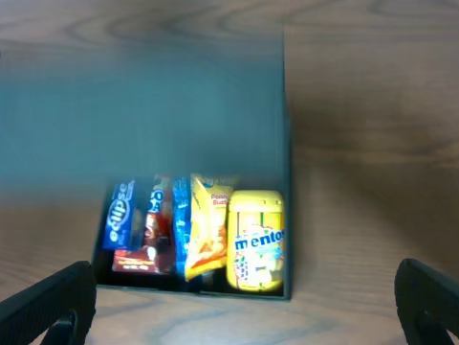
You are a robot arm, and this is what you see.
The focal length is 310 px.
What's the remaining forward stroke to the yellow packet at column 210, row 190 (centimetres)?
20.9 centimetres forward.
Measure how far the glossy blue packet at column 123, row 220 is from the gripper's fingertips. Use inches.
Approximately 10.5 inches.
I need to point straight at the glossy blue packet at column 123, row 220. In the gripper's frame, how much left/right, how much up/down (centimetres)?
Move 12.6 centimetres left and 11.4 centimetres down.
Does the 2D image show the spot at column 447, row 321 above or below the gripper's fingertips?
The spot at column 447, row 321 appears below the gripper's fingertips in the 2D image.
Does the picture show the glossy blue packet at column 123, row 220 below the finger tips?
No.
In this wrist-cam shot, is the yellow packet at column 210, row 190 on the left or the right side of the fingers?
Easy: left.
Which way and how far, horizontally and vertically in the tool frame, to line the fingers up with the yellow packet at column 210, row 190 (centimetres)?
You'd move 3.2 centimetres left and 7.9 centimetres down.
